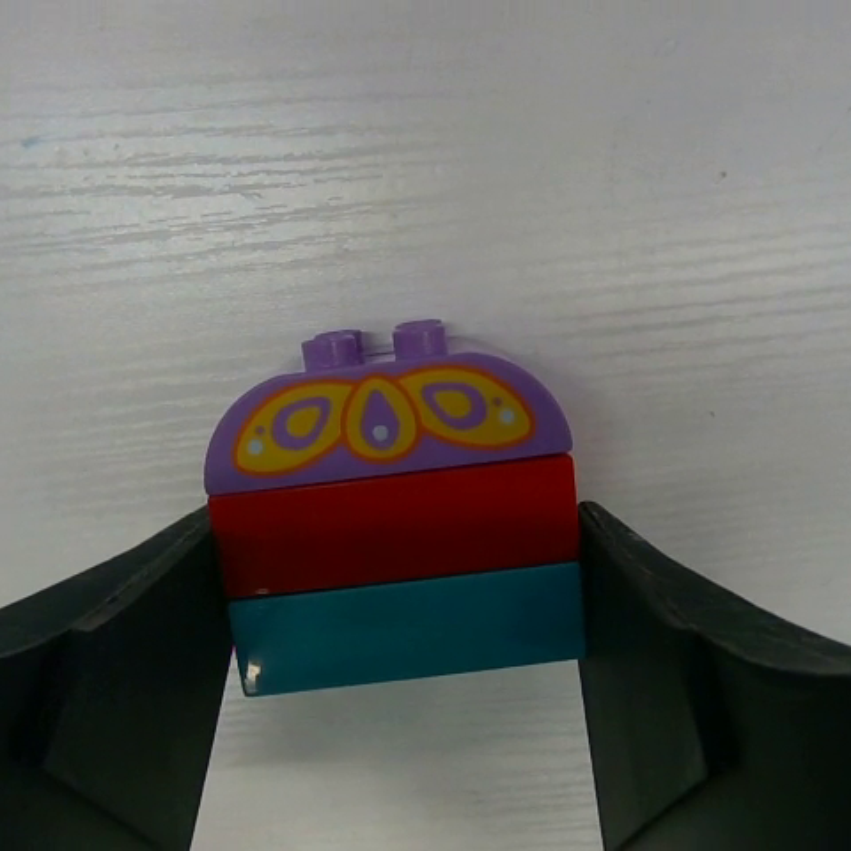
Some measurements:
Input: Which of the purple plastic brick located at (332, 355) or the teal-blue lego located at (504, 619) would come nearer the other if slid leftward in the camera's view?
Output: the teal-blue lego
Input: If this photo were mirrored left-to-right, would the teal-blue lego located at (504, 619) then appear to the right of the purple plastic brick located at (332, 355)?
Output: no
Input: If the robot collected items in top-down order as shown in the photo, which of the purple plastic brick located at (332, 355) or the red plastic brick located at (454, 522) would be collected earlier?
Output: the purple plastic brick
